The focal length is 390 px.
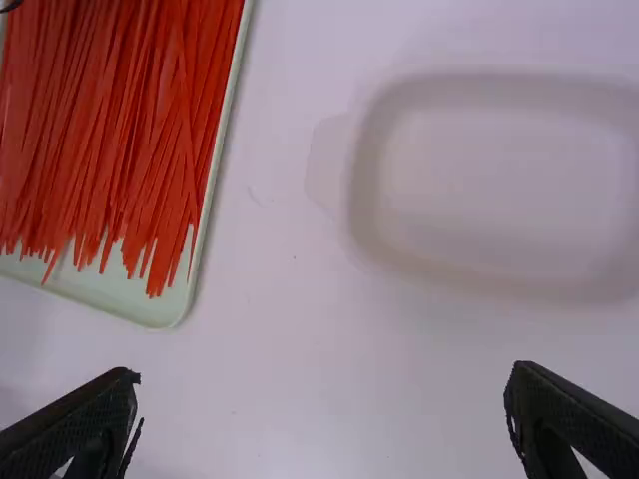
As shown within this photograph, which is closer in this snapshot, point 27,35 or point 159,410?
point 159,410

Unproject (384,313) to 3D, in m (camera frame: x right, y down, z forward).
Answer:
(0.047, 0.051, 0.285)

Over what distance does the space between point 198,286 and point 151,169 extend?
0.108m

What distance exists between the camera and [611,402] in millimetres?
246

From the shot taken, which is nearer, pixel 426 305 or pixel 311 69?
pixel 426 305

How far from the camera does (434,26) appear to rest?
27.6 centimetres

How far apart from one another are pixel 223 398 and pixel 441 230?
220mm

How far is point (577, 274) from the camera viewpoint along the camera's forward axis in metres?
0.248

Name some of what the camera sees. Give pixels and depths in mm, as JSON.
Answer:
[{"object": "white dish", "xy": [499, 180], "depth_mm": 262}]

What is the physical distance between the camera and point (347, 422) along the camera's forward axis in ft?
0.960

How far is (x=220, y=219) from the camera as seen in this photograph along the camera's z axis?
12.68 inches

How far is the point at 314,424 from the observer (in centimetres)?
30.0

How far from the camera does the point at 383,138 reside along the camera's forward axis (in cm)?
27.7

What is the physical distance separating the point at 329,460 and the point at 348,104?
0.886ft

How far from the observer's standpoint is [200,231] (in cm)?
31.7

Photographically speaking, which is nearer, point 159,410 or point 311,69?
point 311,69

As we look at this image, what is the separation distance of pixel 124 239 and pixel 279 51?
0.207 m

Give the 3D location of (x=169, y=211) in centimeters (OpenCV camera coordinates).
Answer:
(-12.8, -2.8, 33.0)
